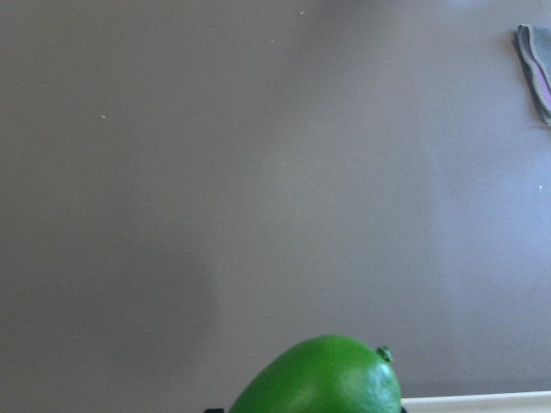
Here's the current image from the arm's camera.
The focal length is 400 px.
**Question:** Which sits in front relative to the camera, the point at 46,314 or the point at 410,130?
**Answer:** The point at 46,314 is nearer the lens.

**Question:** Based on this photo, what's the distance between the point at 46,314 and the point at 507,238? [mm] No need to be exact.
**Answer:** 332 mm or so.

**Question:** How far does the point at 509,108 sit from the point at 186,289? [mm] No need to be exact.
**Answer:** About 347 mm.

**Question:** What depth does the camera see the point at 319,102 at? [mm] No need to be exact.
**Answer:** Estimated at 309 mm.

